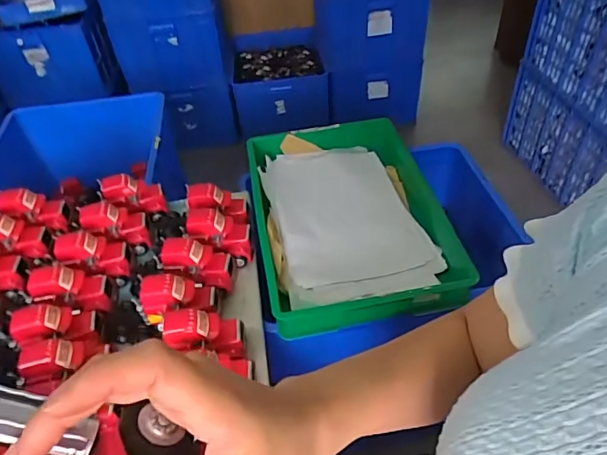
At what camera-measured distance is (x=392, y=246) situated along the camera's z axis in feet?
3.206

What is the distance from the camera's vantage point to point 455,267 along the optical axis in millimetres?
905

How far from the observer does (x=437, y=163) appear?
4.020ft

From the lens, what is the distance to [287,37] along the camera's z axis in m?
2.753

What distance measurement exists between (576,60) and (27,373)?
206.6 cm

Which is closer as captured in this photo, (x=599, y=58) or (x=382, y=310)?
(x=382, y=310)

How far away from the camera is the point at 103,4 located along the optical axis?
84.83 inches

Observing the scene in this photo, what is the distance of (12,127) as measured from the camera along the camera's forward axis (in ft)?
5.043

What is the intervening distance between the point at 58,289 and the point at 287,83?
179.6 cm

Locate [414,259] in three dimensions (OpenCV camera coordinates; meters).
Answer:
(0.222, 0.065, 0.940)

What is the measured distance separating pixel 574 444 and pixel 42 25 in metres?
2.565

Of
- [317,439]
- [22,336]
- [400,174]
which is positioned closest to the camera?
[317,439]

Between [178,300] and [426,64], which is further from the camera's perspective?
[426,64]

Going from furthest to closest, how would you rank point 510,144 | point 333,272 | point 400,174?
point 510,144 > point 400,174 > point 333,272

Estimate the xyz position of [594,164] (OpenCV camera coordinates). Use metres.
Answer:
(1.153, -0.248, 1.848)

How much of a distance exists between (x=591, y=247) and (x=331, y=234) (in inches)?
30.34

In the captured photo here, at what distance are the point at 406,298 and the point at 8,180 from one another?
139.8 centimetres

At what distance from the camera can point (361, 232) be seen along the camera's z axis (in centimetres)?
100.5

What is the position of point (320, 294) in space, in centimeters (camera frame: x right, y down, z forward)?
(3.2, 12.6, 87.8)

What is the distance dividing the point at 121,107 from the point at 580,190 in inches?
71.98

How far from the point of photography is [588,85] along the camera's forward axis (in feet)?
5.900

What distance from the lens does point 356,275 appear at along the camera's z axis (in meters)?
0.921
